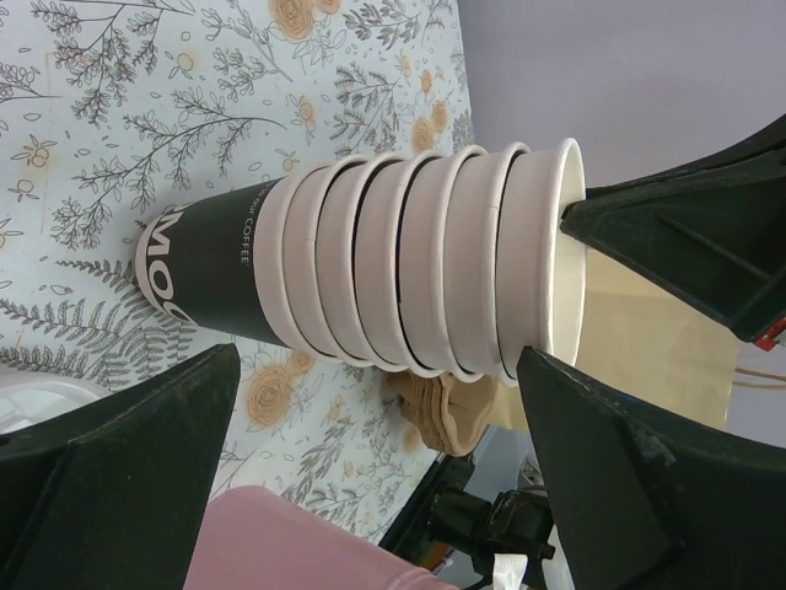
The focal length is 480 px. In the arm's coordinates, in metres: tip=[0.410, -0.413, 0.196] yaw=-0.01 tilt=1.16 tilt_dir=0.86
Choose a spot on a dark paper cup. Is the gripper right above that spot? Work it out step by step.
Dark paper cup: at (194, 252)
Where the gripper would land: (103, 314)
Gap right in the image ≈ 0.010 m
Gap up in the image ≈ 0.032 m
Image right, in the arm's axes = (cos(yaw), sin(yaw)) = (cos(-0.01), sin(-0.01)) = (1.000, -0.010)
Image up, in the arm's axes = (-sin(yaw), cos(yaw)) = (0.010, 1.000)
Move = gap right · image right + gap up · image up = 0.010 · (1.000, -0.010) + 0.032 · (0.010, 1.000) = (0.010, 0.032) m
Target = tip + move = (0.410, -0.413) + (0.010, 0.032) = (0.420, -0.381) m
Distance to move = √(0.010² + 0.032²) = 0.034 m
Lined up (within 0.02 m)? 0.034 ≥ 0.02, so no
